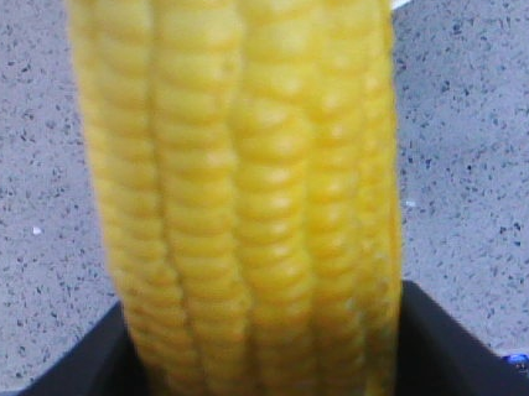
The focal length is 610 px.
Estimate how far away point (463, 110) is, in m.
0.24
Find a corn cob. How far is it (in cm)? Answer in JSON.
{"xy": [238, 185], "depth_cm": 7.9}
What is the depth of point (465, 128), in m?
0.24
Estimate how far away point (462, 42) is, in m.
0.25
